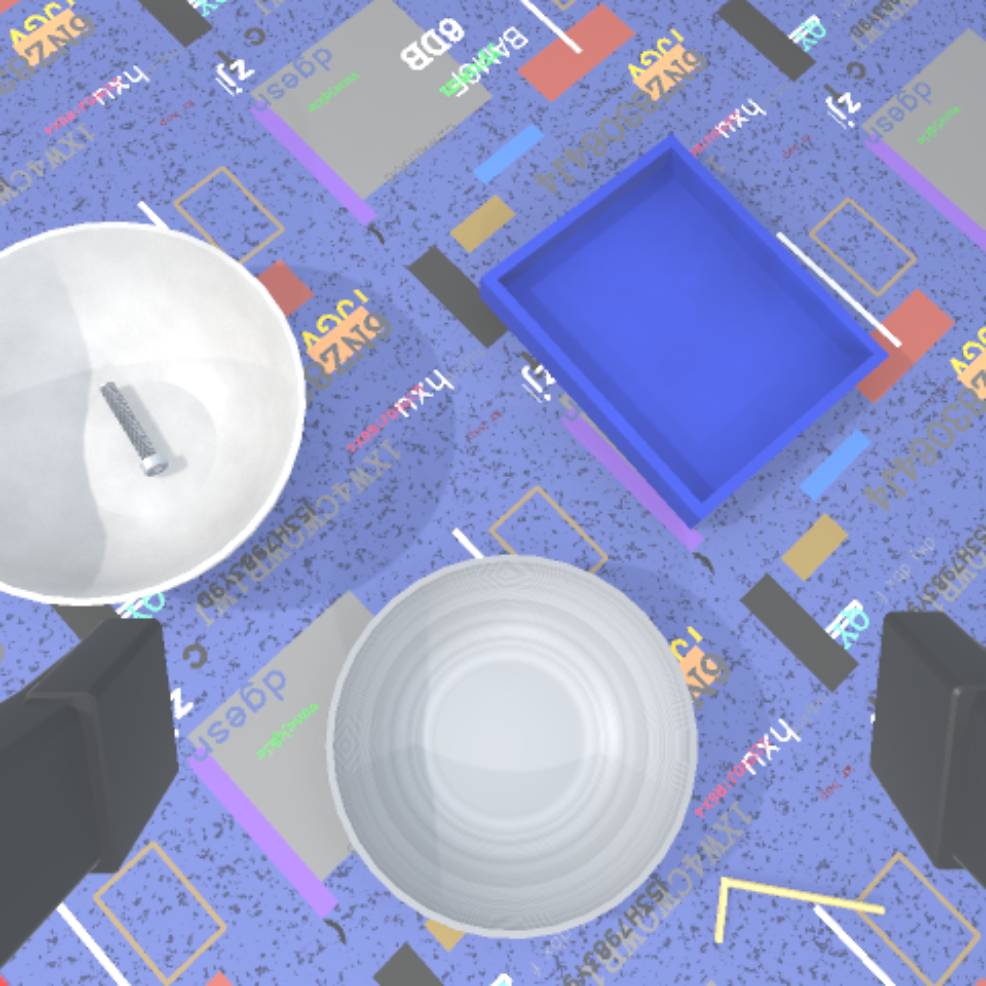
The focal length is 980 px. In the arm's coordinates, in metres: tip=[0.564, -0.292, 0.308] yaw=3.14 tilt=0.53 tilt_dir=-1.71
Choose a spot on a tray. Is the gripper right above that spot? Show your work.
Tray: pixel (680, 327)
Going straight down, the gripper lands at: (467, 727)
Error right in the image ≈ 0.112 m
Error up in the image ≈ 0.202 m
Image right, in the arm's axes = (cos(yaw), sin(yaw)) = (cos(3.14), sin(3.14)) = (-1.000, 0.002)
Image up, in the arm's axes = (-sin(yaw), cos(yaw)) = (-0.002, -1.000)
Move = error right · image right + error up · image up = 0.112 · (-1.000, 0.002) + 0.202 · (-0.002, -1.000) = (-0.112, -0.202) m
Goal = tip + move = (0.564, -0.292) + (-0.112, -0.202) = (0.452, -0.494) m
Distance to move = √((-0.112)² + (-0.202)²) = 0.231 m
Lined up (within 0.02 m)? 0.231 ≥ 0.02, so no
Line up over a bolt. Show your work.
Bolt: pixel (134, 432)
Going straight down, the gripper lands at: (467, 727)
Error right in the image ≈ -0.159 m
Error up in the image ≈ 0.139 m
Image right, in the arm's axes = (cos(yaw), sin(yaw)) = (cos(3.14), sin(3.14)) = (-1.000, 0.002)
Image up, in the arm's axes = (-sin(yaw), cos(yaw)) = (-0.002, -1.000)
Move = error right · image right + error up · image up = -0.159 · (-1.000, 0.002) + 0.139 · (-0.002, -1.000) = (0.159, -0.139) m
Goal = tip + move = (0.564, -0.292) + (0.159, -0.139) = (0.723, -0.431) m
Distance to move = √(0.159² + (-0.139)²) = 0.211 m
Lined up already (within 0.02 m)? 0.211 ≥ 0.02, so no
